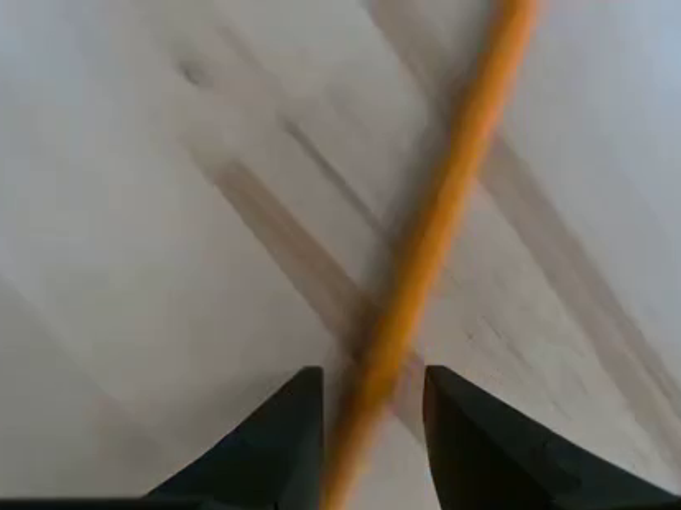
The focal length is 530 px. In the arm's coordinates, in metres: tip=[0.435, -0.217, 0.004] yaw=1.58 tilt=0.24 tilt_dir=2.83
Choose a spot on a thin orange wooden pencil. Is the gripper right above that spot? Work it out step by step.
Thin orange wooden pencil: pixel (426, 272)
Going straight down, the gripper lands at: (374, 379)
Gap right in the picture ≈ 0.011 m
Gap up in the picture ≈ 0.024 m
Picture right, in the arm's axes = (cos(yaw), sin(yaw)) = (cos(1.58), sin(1.58)) = (-0.009, 1.000)
Picture up, in the arm's axes = (-sin(yaw), cos(yaw)) = (-1.000, -0.009)
Move = gap right × picture right + gap up × picture up = 0.011 × (-0.009, 1.000) + 0.024 × (-1.000, -0.009) = (-0.024, 0.011) m
Target = tip + move = (0.435, -0.217) + (-0.024, 0.011) = (0.411, -0.206) m
Length of the move = √((-0.024)² + 0.011²) = 0.026 m
Lined up (within 0.02 m)? 0.026 ≥ 0.02, so no
